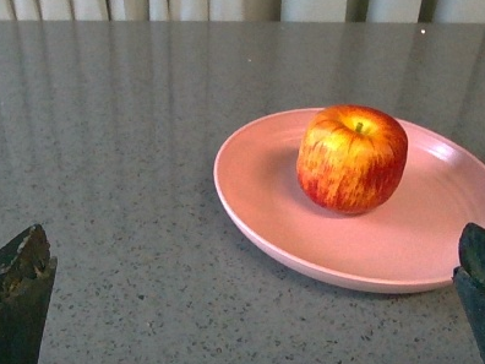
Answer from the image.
Prompt: If the right side of the image is trimmed away right up to the gripper, is the apple @ column 353, row 146 removed?
Response: yes

Prompt: Measured horizontally, which side edge of the photo is a longer distance from the plate @ column 399, row 246: left or right?
Response: left

Prompt: If the frame stays fixed, which way must the picture move to put the plate @ column 399, row 246 in the centre, right or left?
Response: left

